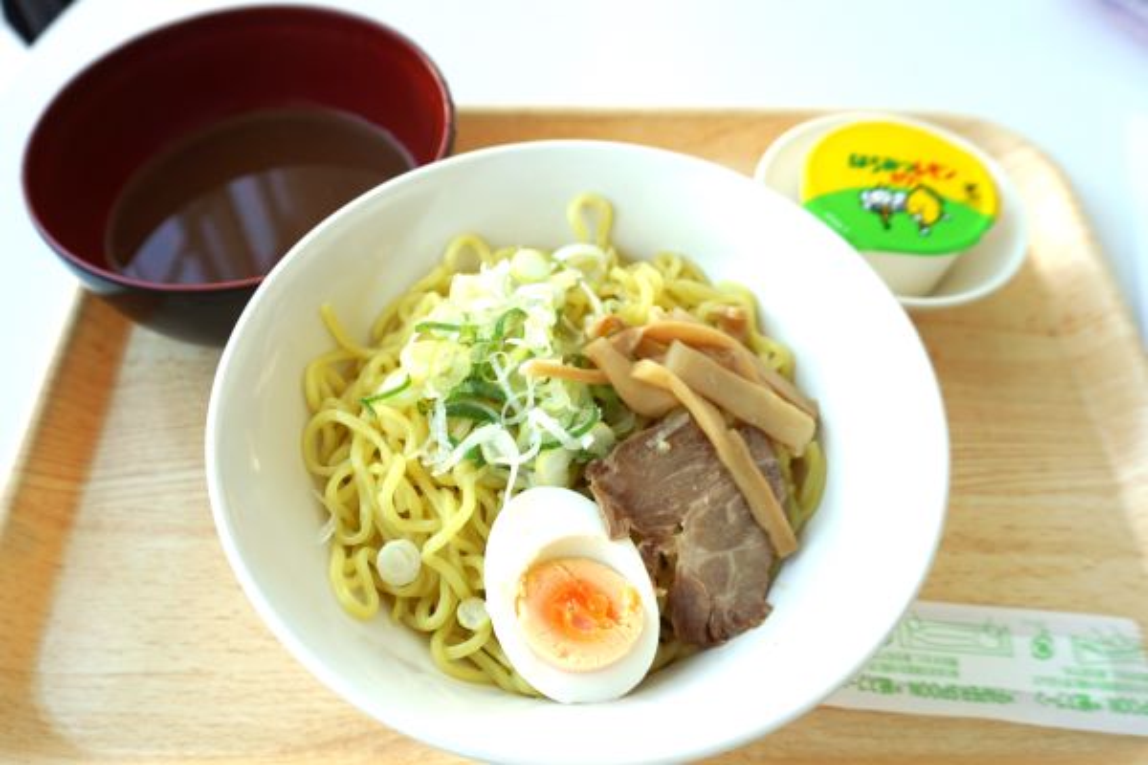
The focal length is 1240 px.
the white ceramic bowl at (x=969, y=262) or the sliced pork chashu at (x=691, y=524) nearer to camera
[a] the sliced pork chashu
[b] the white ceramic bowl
[a]

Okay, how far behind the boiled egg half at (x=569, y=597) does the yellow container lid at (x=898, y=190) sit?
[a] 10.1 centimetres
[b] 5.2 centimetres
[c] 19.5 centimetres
[a]

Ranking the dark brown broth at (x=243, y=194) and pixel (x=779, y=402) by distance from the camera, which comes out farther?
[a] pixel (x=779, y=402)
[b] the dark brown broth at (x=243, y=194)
[b]

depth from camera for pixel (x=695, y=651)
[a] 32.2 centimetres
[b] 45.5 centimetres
[a]

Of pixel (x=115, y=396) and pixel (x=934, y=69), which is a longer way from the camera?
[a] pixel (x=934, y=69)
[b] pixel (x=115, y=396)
[a]

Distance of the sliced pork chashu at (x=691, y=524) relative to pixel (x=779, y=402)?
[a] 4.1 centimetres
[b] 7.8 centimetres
[a]

